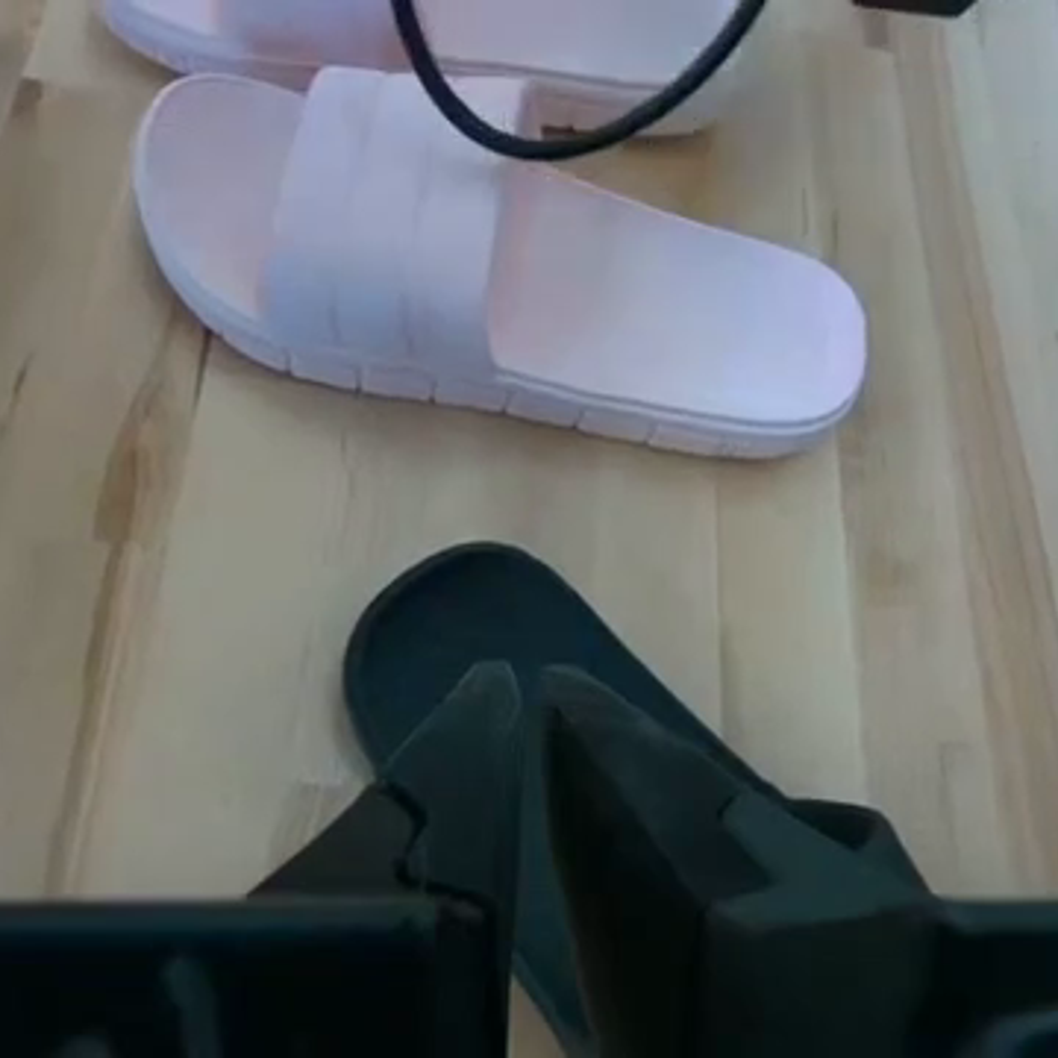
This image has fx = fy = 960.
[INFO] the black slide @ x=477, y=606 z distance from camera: 11 in.
